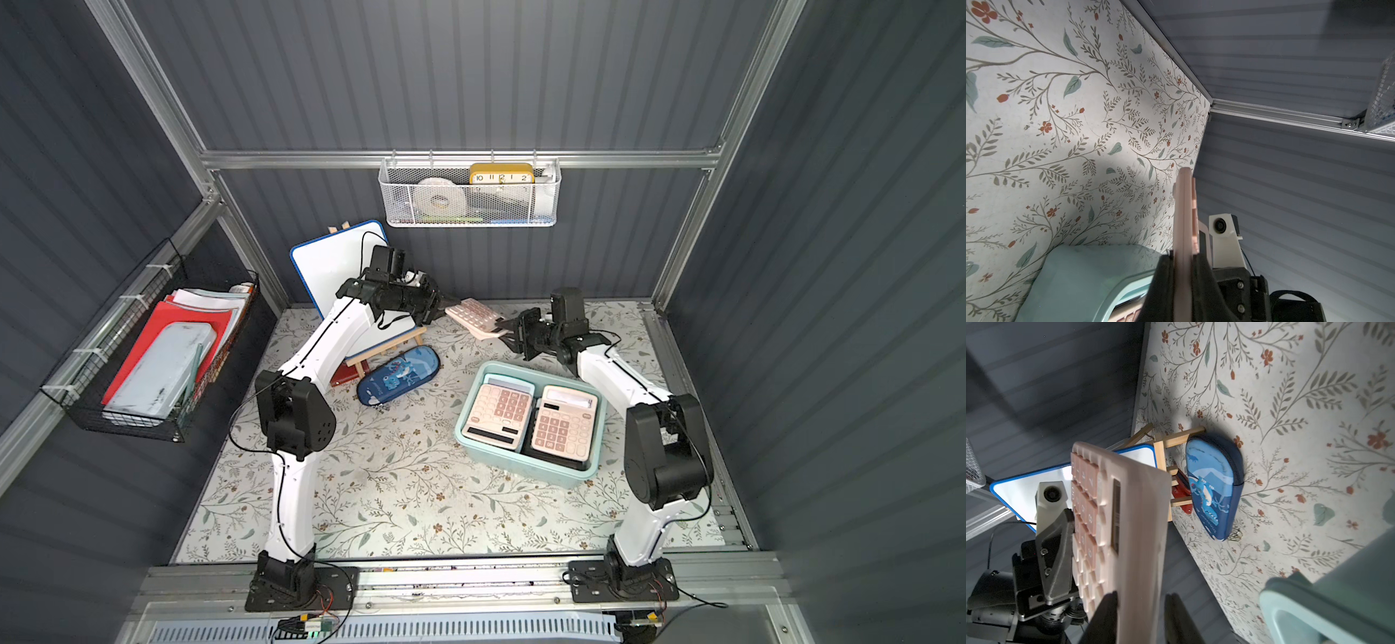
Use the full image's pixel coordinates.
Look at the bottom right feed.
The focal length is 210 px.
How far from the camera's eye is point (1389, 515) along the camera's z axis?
0.215 m

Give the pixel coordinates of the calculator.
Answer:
(1132, 528)

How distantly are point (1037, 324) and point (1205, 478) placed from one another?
32.7 centimetres

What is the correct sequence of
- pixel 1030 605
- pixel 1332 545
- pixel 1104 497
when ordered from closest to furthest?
pixel 1104 497 < pixel 1030 605 < pixel 1332 545

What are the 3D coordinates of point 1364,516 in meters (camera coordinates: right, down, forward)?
(0.169, 0.030, 0.231)

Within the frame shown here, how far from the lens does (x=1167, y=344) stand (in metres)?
0.334

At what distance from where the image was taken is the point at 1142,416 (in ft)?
1.794

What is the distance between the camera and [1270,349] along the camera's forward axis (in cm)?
22.1

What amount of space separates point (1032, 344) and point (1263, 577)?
542 mm

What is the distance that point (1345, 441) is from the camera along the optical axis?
211mm

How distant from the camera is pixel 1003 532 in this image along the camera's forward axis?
0.611 meters

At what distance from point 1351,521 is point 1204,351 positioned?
24.4 centimetres

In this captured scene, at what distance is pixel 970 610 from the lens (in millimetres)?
197

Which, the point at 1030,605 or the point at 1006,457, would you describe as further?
the point at 1006,457

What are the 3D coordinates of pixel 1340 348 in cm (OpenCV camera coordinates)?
(11.8, -9.4, 18.3)

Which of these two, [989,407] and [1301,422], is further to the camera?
[989,407]

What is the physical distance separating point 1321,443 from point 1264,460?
2.76 inches

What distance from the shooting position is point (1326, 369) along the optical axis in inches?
7.69
